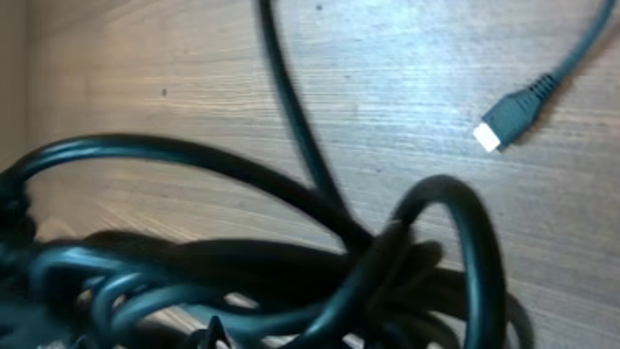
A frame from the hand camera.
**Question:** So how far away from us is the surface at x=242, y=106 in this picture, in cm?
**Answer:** From where the picture was taken, the surface at x=242, y=106 is about 46.7 centimetres away.

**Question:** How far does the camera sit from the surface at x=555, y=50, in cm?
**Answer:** From where the picture was taken, the surface at x=555, y=50 is about 28.0 centimetres away.

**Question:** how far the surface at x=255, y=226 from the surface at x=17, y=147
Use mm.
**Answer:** As the crow flies, the surface at x=255, y=226 to the surface at x=17, y=147 is 621 millimetres.

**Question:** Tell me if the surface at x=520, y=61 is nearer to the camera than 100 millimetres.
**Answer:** nope

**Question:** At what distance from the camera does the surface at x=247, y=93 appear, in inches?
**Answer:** The surface at x=247, y=93 lies at roughly 18.1 inches from the camera.

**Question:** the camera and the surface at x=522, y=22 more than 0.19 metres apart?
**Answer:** yep

